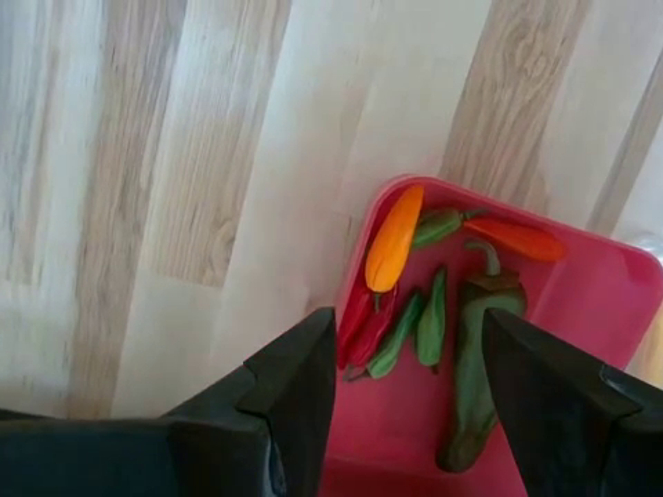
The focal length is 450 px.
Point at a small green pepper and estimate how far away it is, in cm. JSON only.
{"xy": [381, 365], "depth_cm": 23.6}
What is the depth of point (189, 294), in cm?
23.4
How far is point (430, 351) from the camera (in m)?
0.238
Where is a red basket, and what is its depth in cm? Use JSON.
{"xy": [596, 291], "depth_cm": 21.2}
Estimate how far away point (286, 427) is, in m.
0.065
